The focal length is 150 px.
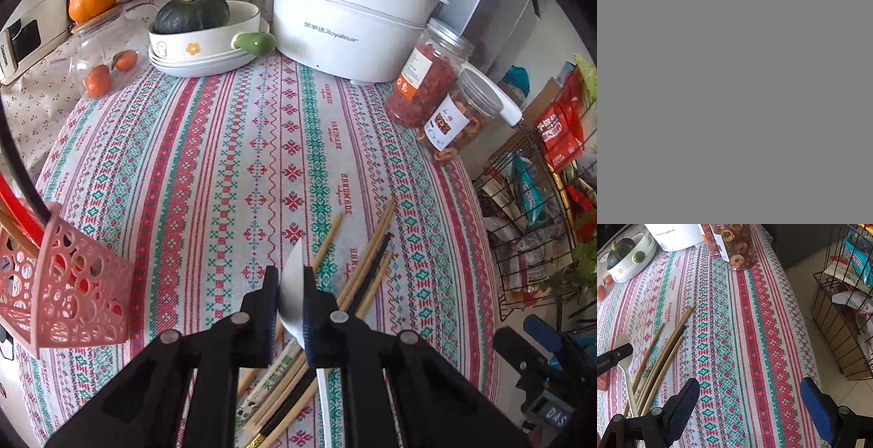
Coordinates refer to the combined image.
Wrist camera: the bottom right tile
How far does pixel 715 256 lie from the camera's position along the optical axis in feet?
0.930

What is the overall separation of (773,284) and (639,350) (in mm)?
259

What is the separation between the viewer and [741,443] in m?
0.146

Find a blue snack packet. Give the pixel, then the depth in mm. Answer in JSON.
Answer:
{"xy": [859, 261], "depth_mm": 164}

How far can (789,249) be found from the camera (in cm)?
49.2

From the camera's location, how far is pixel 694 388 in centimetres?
10.5

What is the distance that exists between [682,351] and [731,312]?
93mm

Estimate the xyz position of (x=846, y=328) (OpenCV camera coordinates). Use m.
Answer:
(0.248, -0.018, 0.279)

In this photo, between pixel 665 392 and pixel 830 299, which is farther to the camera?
pixel 830 299

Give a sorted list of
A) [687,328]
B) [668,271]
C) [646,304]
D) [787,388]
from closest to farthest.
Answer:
[787,388] < [687,328] < [646,304] < [668,271]

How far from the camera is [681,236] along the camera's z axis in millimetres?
275

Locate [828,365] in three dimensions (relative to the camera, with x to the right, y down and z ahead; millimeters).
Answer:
(302, 94, 424)

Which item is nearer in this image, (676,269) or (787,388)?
(787,388)

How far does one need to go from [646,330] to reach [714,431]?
0.211 m

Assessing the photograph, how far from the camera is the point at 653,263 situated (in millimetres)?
342

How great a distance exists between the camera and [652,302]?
0.279 metres

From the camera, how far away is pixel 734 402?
0.558 ft

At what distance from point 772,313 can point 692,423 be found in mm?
183
